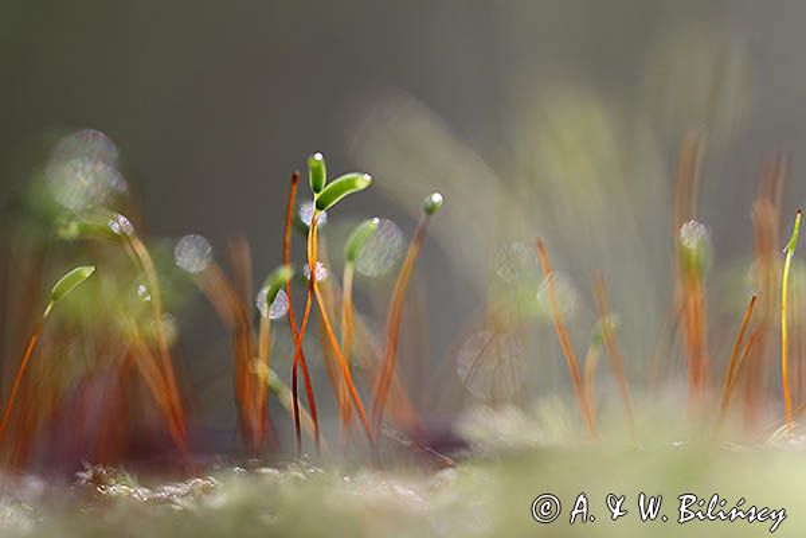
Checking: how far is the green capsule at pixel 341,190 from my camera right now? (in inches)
2.5 in

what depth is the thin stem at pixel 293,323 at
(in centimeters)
6.9 cm

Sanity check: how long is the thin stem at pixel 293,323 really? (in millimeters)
14 mm

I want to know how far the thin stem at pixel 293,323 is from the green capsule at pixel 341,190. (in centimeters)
0.9 cm

